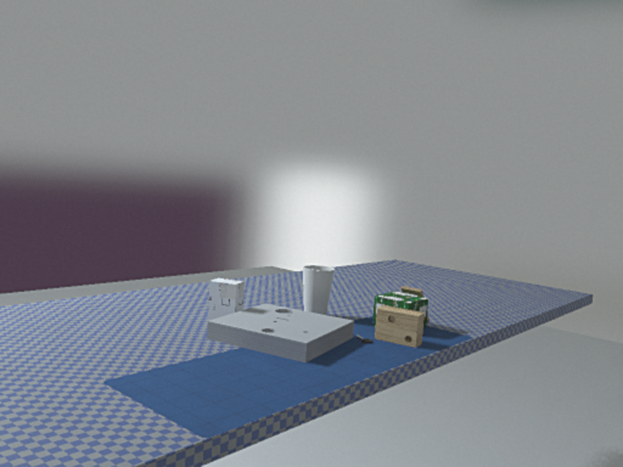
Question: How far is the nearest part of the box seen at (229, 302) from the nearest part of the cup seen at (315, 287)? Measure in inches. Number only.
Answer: 5.6

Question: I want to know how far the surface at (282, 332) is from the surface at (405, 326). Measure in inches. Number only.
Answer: 9.3

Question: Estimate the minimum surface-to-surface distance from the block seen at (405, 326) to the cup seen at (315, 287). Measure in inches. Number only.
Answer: 5.7

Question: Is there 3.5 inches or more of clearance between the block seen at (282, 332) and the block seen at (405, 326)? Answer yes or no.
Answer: No.

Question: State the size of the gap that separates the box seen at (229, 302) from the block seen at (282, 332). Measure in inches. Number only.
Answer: 0.3

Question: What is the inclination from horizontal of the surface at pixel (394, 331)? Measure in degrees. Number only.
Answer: 90

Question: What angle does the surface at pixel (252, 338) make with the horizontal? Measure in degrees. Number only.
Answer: 89

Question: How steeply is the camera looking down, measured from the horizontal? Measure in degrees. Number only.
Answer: 6

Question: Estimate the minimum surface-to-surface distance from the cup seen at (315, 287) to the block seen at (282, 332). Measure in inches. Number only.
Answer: 2.7

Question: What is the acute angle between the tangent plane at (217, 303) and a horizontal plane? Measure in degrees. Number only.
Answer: 90

